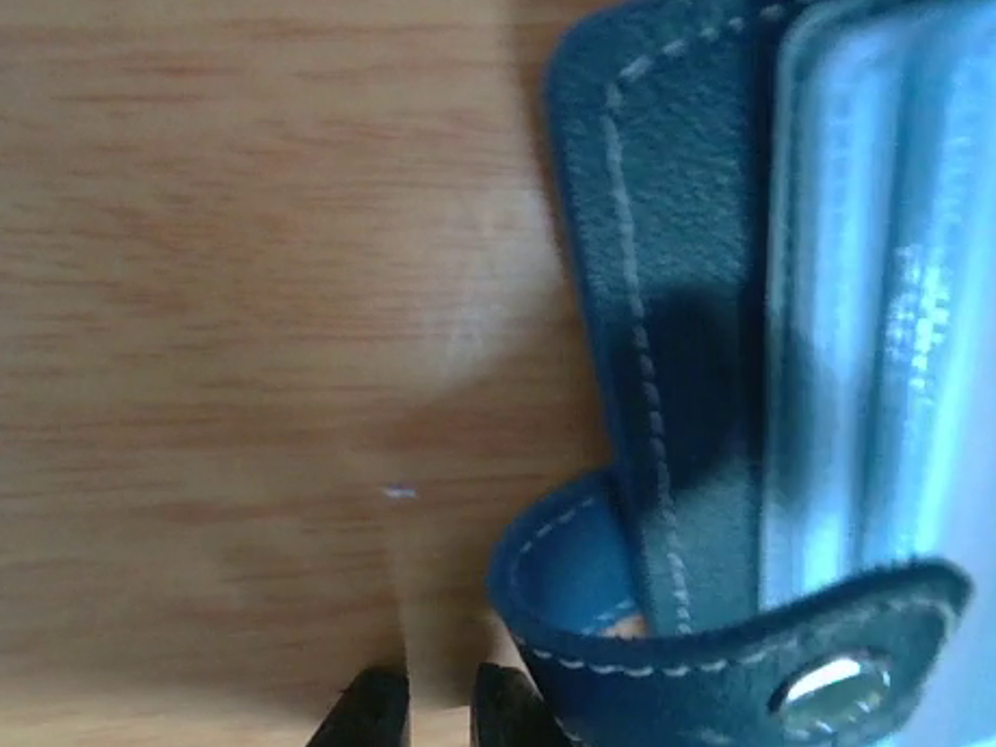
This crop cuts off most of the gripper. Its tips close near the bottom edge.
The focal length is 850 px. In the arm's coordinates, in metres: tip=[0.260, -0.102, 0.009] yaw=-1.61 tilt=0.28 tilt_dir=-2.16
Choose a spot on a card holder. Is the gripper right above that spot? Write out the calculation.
Card holder: pixel (741, 689)
Where the gripper would land: (434, 693)
Offset right in the image ≈ 0.019 m
Offset up in the image ≈ 0.027 m
Image right, in the arm's axes = (cos(yaw), sin(yaw)) = (cos(-1.61), sin(-1.61)) = (-0.039, -0.999)
Image up, in the arm's axes = (-sin(yaw), cos(yaw)) = (0.999, -0.039)
Move = offset right × image right + offset up × image up = 0.019 × (-0.039, -0.999) + 0.027 × (0.999, -0.039) = (0.026, -0.020) m
New position = tip + move = (0.260, -0.102) + (0.026, -0.020) = (0.286, -0.122) m
Distance to move = √(0.026² + (-0.020)²) = 0.033 m
Lined up (within 0.02 m)? 0.033 ≥ 0.02, so no
